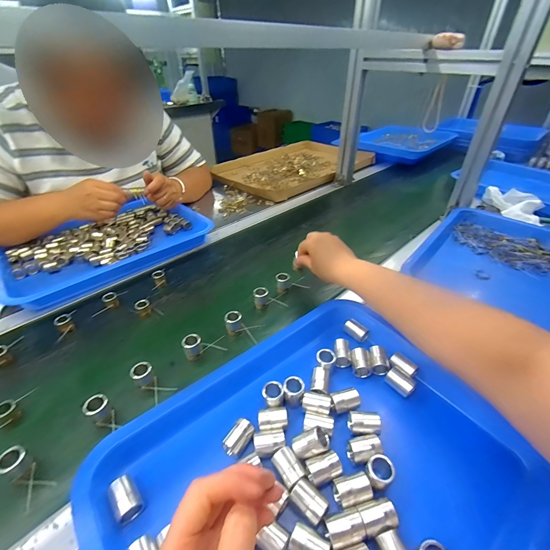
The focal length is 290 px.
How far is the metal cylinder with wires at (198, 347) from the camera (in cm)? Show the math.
Edges: (187, 359), (226, 348)
Actual size ≈ 5.6 cm
Size in pixels = √((226 - 187)² + (359 - 348)²) = 41 px
Distance = focal length · actual size / size in pixels = 290 · 5.6 / 41 = 39.6 cm
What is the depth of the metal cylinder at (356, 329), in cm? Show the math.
Edges: (345, 322), (366, 338)
Actual size ≈ 3.9 cm
Size in pixels = √((366 - 345)² + (338 - 322)²) = 26 px
Distance = focal length · actual size / size in pixels = 290 · 3.9 / 26 = 43.5 cm
